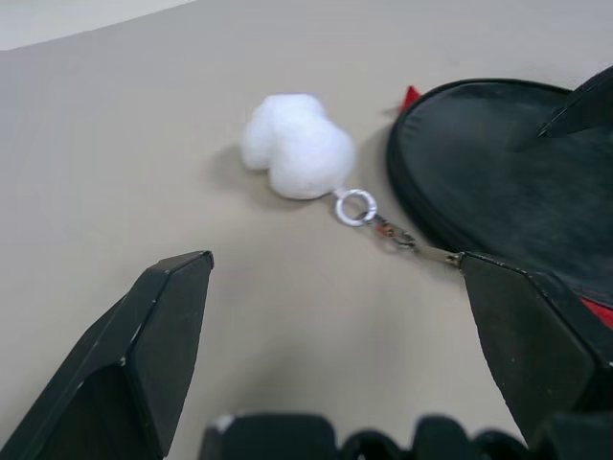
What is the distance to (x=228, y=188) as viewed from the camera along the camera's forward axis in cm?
22.0

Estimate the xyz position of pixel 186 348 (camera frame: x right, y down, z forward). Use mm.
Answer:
(-26, 24, 79)

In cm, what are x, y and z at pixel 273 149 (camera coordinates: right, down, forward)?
(-1.8, -4.4, 19.3)

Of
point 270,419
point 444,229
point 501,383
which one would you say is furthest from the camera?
point 444,229

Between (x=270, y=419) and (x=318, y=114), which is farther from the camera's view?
(x=318, y=114)

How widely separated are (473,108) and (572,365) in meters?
0.22

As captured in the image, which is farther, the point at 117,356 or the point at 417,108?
the point at 417,108

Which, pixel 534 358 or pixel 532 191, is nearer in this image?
pixel 534 358

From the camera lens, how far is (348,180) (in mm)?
221

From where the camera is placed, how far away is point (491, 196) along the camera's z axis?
0.639 feet

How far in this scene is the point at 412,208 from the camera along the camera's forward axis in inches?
7.65

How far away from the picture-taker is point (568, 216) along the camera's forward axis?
0.19 meters

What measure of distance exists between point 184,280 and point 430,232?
13.8 centimetres

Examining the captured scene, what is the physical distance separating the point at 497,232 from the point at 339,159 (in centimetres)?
8.4

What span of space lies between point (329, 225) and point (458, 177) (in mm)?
73

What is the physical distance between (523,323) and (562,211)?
0.15 metres

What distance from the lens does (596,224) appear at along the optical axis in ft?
0.61

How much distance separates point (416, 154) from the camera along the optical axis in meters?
0.21

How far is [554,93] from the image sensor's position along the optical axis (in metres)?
0.25

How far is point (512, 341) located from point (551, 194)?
0.15 metres

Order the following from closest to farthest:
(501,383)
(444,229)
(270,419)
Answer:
1. (270,419)
2. (501,383)
3. (444,229)

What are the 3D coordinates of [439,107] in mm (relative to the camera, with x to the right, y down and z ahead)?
(84, -83, 244)

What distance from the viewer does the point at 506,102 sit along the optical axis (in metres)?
0.25
